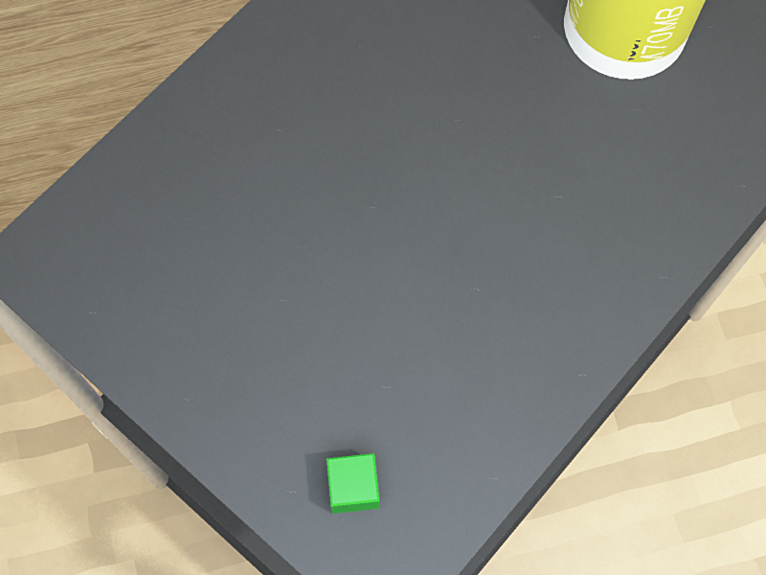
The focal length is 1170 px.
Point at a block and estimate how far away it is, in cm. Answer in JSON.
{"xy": [352, 483], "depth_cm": 47.7}
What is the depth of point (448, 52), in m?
0.571
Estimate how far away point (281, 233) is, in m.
0.537
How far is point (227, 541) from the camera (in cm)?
98.9
